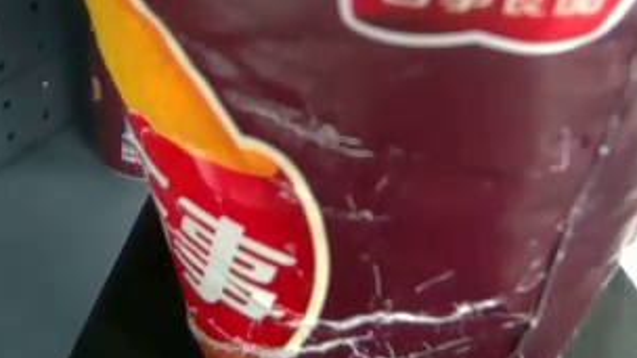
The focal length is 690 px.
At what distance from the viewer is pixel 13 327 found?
31.6 centimetres

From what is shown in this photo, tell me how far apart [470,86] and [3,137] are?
1.228ft

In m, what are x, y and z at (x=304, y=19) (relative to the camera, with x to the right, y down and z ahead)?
(-0.001, -0.009, 0.040)

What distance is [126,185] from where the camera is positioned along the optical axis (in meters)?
0.38

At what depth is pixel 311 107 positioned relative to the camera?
0.04 m

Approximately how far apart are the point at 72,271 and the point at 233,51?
1.069 feet

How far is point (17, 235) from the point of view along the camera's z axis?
348 millimetres

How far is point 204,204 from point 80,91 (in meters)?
0.38

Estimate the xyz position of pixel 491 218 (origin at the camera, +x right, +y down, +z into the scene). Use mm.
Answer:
(12, 3, 50)

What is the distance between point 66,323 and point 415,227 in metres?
0.30

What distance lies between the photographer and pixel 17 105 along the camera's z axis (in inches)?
14.46

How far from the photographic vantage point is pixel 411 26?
40 mm

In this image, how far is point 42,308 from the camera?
12.79 inches

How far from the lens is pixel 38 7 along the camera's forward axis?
34.6cm

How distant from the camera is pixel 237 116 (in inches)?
1.80

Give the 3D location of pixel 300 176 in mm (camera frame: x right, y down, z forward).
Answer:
(-1, 0, 49)
